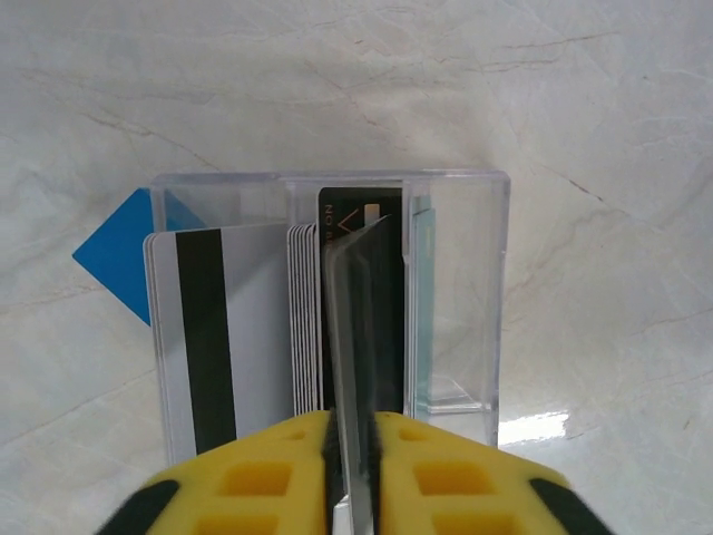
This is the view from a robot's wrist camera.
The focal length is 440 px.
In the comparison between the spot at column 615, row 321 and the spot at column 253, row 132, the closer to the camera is the spot at column 253, row 132.
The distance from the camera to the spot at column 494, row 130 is 17.5 centimeters.
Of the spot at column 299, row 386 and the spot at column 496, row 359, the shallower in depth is the spot at column 299, row 386.
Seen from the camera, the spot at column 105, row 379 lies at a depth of 17.8 centimeters.
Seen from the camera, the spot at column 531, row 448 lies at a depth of 20.3 centimeters.
